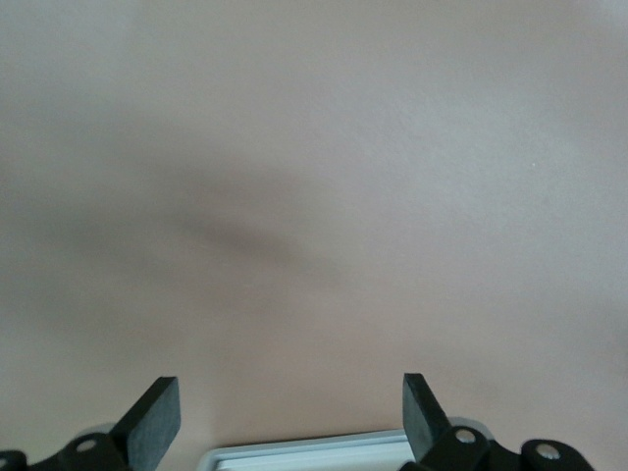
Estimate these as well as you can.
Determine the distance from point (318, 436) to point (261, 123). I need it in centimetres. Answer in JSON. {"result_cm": 37.8}
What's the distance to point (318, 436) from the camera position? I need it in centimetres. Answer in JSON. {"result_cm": 47.2}
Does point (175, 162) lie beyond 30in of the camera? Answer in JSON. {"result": false}
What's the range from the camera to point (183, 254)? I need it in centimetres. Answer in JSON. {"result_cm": 41.6}
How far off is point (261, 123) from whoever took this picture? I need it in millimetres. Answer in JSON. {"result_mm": 382}
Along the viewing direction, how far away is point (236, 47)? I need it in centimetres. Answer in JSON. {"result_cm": 36.5}
